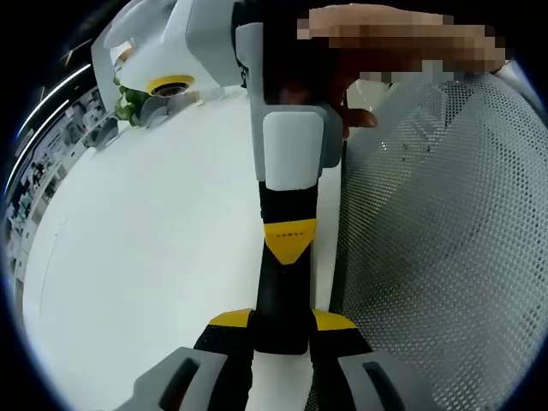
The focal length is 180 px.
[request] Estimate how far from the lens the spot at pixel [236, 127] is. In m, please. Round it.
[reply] 0.28
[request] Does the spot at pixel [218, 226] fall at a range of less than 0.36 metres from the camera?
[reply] Yes.
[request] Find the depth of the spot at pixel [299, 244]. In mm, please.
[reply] 98
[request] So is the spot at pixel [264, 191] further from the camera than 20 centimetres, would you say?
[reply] No.
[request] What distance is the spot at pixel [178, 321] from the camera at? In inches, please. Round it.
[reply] 4
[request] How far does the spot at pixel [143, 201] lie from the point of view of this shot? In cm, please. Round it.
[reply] 19
